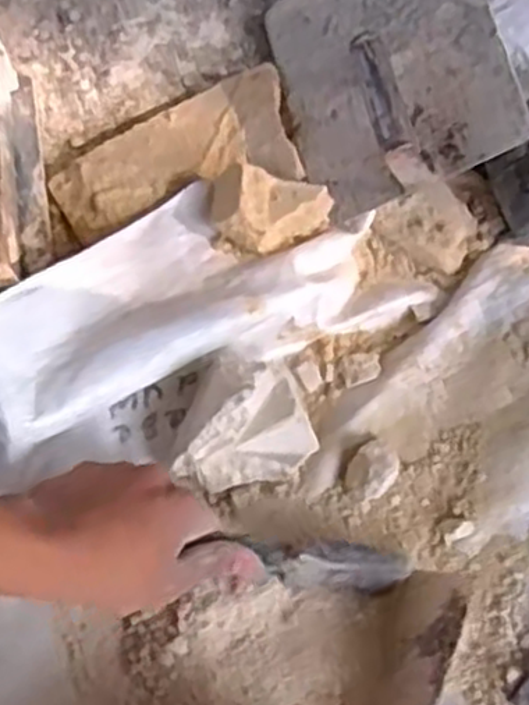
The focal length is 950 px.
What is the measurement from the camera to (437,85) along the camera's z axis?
2.237 ft

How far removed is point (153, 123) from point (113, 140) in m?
0.033

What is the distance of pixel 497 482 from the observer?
2.088ft

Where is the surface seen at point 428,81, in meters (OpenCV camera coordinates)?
(0.120, -0.198, 0.686)

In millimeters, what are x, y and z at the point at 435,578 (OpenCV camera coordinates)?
(108, 142, 595)

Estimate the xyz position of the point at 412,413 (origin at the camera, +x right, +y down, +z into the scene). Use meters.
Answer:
(0.103, 0.042, 0.655)

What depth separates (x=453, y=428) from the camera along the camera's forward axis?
65.9cm

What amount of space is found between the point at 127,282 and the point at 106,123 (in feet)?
0.572

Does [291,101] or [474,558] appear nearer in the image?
[474,558]

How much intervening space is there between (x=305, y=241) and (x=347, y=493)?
179 mm

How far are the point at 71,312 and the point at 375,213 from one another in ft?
0.773

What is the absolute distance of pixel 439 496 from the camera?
0.638 meters

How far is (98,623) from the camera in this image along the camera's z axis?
0.602m

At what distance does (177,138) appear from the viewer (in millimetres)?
708

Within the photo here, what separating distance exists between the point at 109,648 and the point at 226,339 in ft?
0.679

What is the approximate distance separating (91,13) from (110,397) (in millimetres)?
369

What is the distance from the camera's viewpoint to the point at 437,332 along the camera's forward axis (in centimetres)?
66.4

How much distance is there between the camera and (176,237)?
66.5 centimetres

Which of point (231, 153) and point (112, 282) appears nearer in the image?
point (112, 282)

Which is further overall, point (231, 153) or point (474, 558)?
point (231, 153)

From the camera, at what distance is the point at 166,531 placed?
0.541 m
